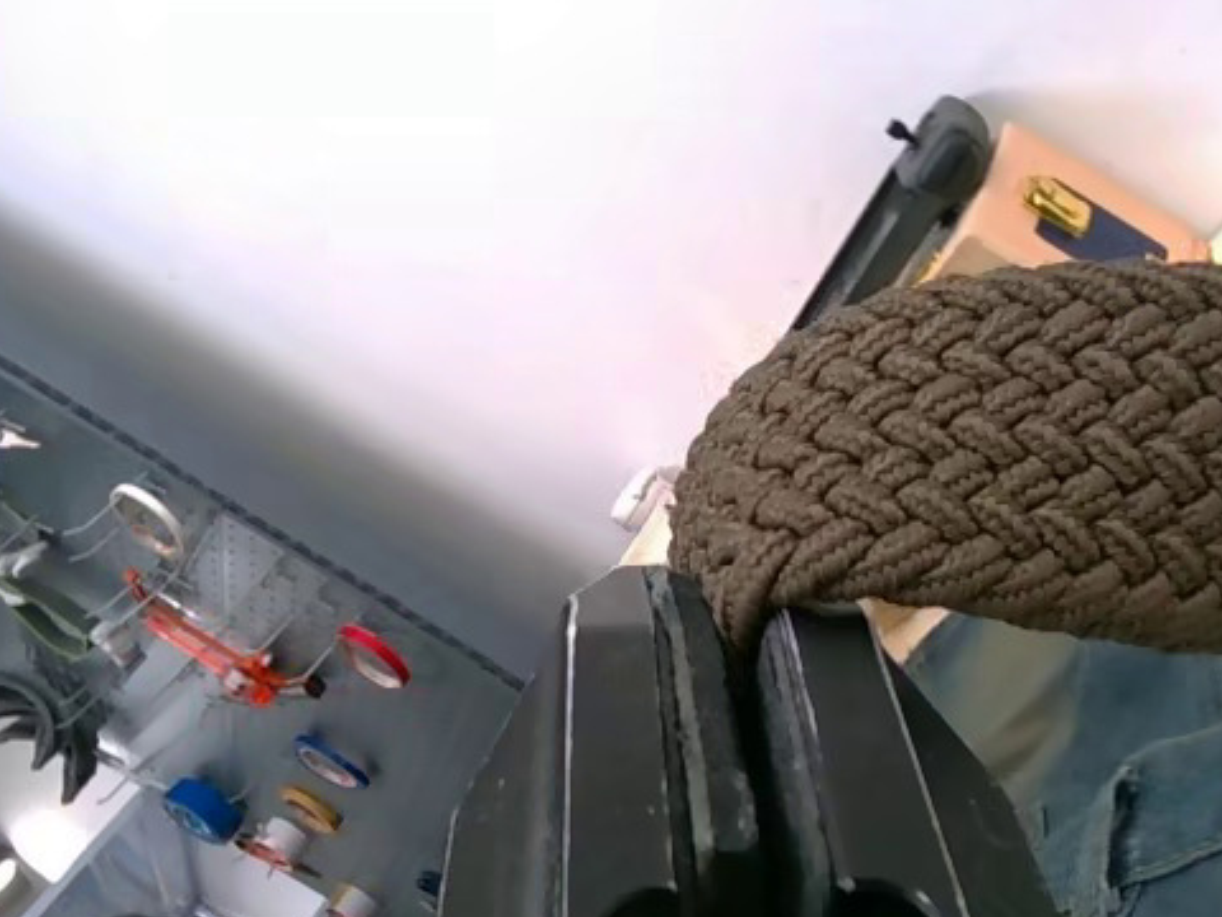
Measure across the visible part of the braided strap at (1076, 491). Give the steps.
Actual size ≈ 3.0 cm
Edges: (1070, 631), (1088, 265)
Size in pixels = √((1088 - 1070)² + (631 - 265)²) = 366 px
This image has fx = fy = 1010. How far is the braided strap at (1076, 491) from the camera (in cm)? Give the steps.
Depth = focal length · actual size / size in pixels = 1010 · 3.0 / 366 = 8.3 cm
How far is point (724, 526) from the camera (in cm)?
8.4
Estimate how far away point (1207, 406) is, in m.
0.08
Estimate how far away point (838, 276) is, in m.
0.64
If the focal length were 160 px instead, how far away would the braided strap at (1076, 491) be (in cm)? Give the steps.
Depth = focal length · actual size / size in pixels = 160 · 3.0 / 366 = 1.3 cm
